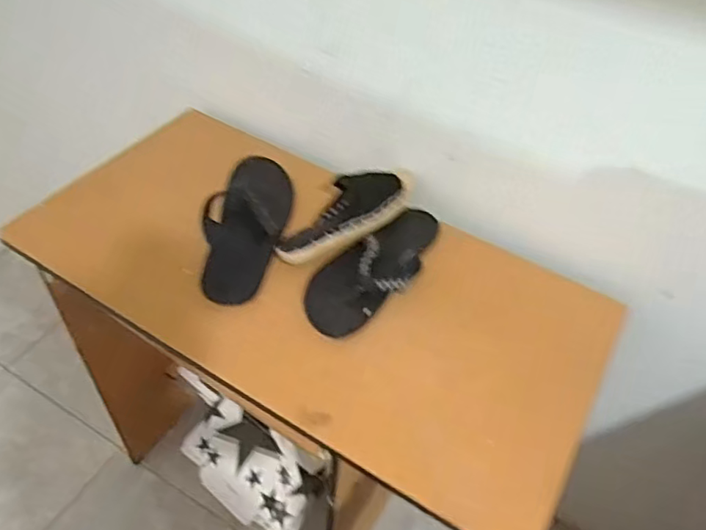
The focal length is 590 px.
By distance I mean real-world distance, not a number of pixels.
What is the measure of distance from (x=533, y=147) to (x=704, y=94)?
8.59 inches

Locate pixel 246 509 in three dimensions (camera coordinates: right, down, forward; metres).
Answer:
(-0.201, 0.460, 1.104)

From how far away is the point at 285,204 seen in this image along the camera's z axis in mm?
901

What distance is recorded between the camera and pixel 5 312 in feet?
5.210

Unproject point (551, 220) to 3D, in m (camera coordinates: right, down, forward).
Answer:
(0.293, -0.066, 0.868)

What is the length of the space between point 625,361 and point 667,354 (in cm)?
6.0

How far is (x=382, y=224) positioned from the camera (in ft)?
2.779

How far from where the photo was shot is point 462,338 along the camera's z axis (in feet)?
2.398

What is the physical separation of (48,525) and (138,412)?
1.093 ft

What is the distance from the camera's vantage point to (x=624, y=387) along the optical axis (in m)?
0.898

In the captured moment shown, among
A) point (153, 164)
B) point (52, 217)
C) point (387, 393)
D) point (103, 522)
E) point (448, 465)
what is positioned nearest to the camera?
point (448, 465)

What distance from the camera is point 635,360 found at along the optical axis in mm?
878

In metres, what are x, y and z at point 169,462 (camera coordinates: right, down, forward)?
(-0.422, 0.454, 1.354)

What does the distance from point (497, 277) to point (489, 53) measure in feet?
1.053

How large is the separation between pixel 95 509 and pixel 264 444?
1.616ft

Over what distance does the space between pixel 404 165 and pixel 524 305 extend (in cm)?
32.0

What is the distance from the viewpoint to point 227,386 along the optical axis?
71.8 cm

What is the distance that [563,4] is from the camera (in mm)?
761

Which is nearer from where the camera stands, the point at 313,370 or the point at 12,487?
the point at 313,370

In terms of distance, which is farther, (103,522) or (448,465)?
(103,522)

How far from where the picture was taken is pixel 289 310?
2.586 feet

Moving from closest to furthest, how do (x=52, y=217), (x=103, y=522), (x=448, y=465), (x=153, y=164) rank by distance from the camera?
(x=448, y=465), (x=52, y=217), (x=153, y=164), (x=103, y=522)

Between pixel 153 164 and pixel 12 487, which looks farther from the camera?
pixel 12 487
